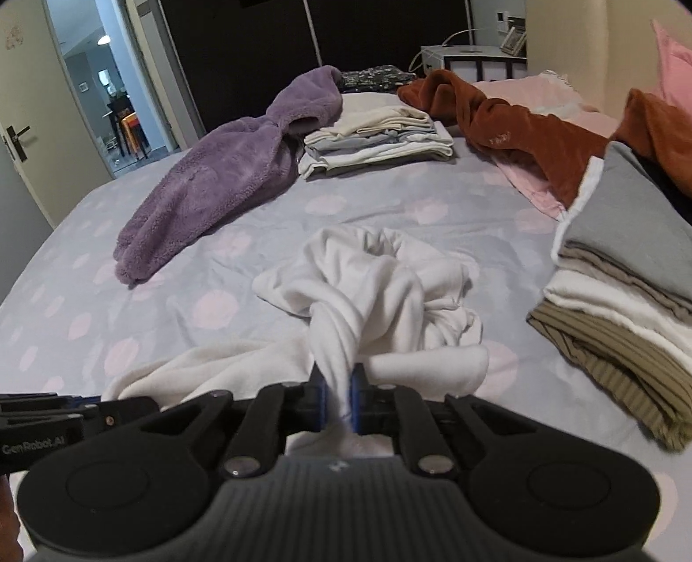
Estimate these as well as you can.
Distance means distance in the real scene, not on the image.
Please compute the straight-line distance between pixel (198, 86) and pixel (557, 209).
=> Approx. 213.0 centimeters.
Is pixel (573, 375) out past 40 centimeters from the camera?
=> No.
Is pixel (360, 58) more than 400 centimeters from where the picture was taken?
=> No.
